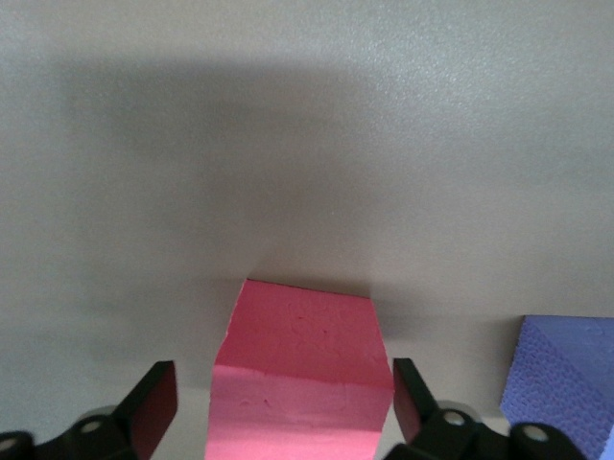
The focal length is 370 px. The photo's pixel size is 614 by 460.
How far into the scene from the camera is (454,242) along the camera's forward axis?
16.5 centimetres

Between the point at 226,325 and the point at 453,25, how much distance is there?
160 millimetres

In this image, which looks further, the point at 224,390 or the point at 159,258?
the point at 159,258

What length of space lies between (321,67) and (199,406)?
179 millimetres

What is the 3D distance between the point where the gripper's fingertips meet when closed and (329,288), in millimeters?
40

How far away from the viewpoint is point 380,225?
0.162 metres

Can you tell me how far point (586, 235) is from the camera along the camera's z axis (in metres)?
0.164

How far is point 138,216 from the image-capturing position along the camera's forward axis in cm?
16.1

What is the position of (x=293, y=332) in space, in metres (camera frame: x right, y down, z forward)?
(-0.006, 0.038, 0.141)

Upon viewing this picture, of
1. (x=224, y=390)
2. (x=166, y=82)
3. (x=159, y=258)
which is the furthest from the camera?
(x=159, y=258)

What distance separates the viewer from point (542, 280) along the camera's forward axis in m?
0.172

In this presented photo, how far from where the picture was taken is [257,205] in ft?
0.522

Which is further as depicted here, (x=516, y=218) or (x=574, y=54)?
(x=516, y=218)

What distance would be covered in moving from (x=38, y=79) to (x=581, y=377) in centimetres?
23.9

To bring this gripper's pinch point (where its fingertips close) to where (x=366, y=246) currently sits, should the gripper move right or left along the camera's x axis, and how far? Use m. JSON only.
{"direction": "right", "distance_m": 0.036}

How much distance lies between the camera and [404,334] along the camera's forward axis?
18.2 cm

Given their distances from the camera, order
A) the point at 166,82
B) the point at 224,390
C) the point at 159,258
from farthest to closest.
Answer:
the point at 159,258
the point at 166,82
the point at 224,390

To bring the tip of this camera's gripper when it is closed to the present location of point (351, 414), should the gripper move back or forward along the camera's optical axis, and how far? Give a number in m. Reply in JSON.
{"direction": "back", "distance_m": 0.041}

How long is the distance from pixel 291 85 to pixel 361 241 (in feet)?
0.234

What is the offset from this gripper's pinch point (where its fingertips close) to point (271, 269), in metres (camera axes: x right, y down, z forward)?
(-0.007, -0.042, 0.006)

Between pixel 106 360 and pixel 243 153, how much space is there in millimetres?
129

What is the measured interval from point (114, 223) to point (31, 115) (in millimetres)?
52

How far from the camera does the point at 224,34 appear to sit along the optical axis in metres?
0.136

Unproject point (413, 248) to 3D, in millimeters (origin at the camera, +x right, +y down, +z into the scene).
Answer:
(47, 8, 166)

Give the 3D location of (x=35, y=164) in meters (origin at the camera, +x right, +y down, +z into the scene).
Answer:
(-0.114, -0.028, 0.153)

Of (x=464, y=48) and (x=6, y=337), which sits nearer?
(x=464, y=48)

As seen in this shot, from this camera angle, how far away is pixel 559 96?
0.144 meters
